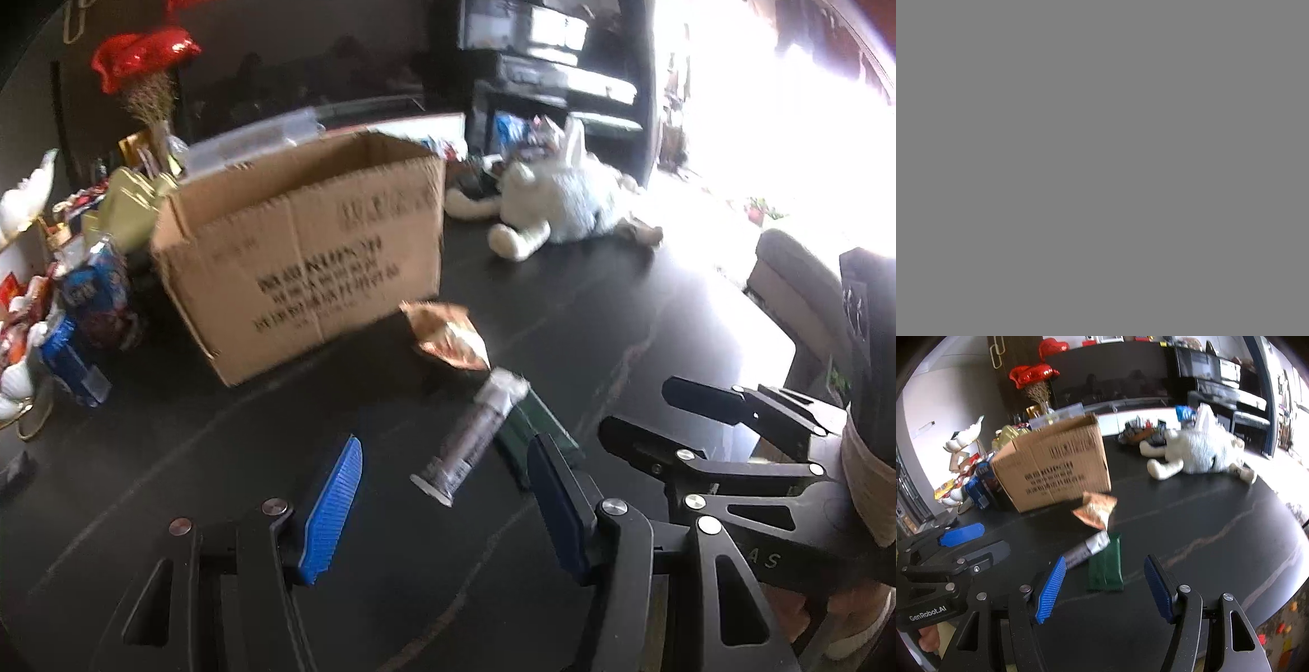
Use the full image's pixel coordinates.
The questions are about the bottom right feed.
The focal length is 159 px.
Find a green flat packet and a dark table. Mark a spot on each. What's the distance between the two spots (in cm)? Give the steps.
Green flat packet: pixel (1106, 566), depth ≈ 21.4 cm
Dark table: pixel (1218, 522), depth ≈ 23.6 cm
Gap across the image ≈ 21.3 cm
Depth gap = 23.6 - 21.4 = 2.2 cm
Straight-line distance = sqrt(gap across the image^2 + depth gap^2) = sqrt(21.3^2 + 2.2^2) = 21.4 cm
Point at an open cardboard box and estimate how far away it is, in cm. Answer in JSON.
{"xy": [1053, 465], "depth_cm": 28.0}
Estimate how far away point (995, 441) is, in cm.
46.9
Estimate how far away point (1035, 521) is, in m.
0.32
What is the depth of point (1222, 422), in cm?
112.9
